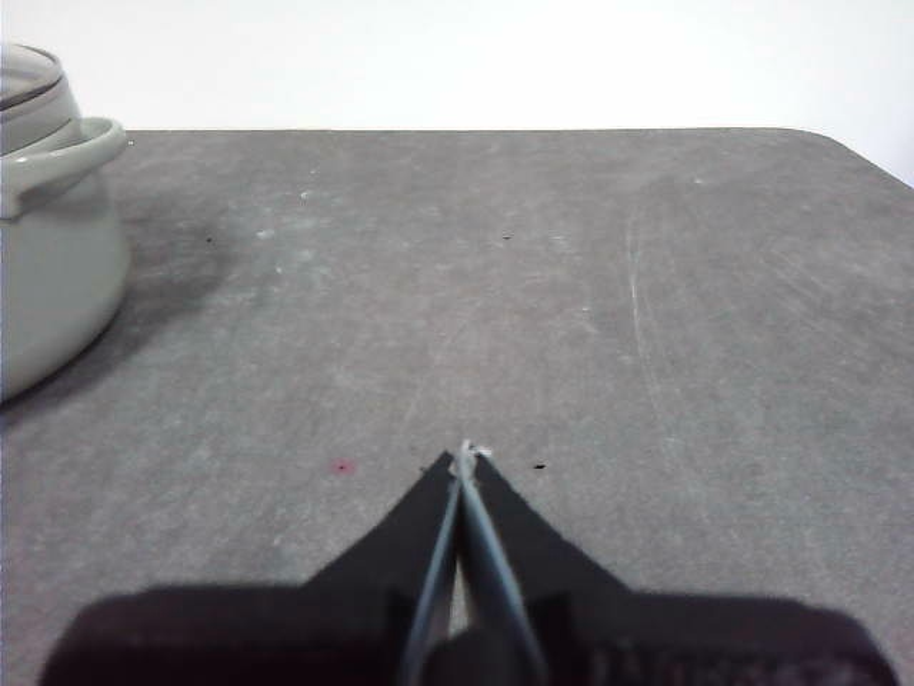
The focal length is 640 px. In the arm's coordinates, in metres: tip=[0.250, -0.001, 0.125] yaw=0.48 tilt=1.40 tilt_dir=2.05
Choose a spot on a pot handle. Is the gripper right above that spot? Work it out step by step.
Pot handle: pixel (33, 170)
Where the gripper would land: below the image
Gap right in the image ≈ -0.182 m
Gap up in the image ≈ 0.166 m
Image right, in the arm's axes = (cos(yaw), sin(yaw)) = (cos(0.48), sin(0.48)) = (0.887, 0.462)
Image up, in the arm's axes = (-sin(yaw), cos(yaw)) = (-0.462, 0.887)
Move = gap right × image right + gap up × image up = -0.182 × (0.887, 0.462) + 0.166 × (-0.462, 0.887) = (-0.238, 0.063) m
Target = tip + move = (0.250, -0.001) + (-0.238, 0.063) = (0.012, 0.062) m
Length of the move = √((-0.238)² + 0.063²) = 0.246 m
Lined up (within 0.02 m)? 0.246 ≥ 0.02, so no
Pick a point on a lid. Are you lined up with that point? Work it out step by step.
Lid: pixel (30, 70)
Where the gripper would land: below the image
Gap right in the image ≈ -0.217 m
Gap up in the image ≈ 0.239 m
Image right, in the arm's axes = (cos(yaw), sin(yaw)) = (cos(0.48), sin(0.48)) = (0.887, 0.462)
Image up, in the arm's axes = (-sin(yaw), cos(yaw)) = (-0.462, 0.887)
Move = gap right × image right + gap up × image up = -0.217 × (0.887, 0.462) + 0.239 × (-0.462, 0.887) = (-0.303, 0.112) m
Target = tip + move = (0.250, -0.001) + (-0.303, 0.112) = (-0.053, 0.111) m
Length of the move = √((-0.303)² + 0.112²) = 0.323 m
Lined up (within 0.02 m)? 0.323 ≥ 0.02, so no
